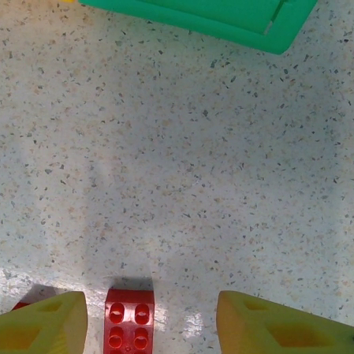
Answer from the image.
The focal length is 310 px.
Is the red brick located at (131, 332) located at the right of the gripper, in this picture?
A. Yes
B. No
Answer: B.
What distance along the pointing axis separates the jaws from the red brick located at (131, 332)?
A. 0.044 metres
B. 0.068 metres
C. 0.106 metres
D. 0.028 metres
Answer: B.
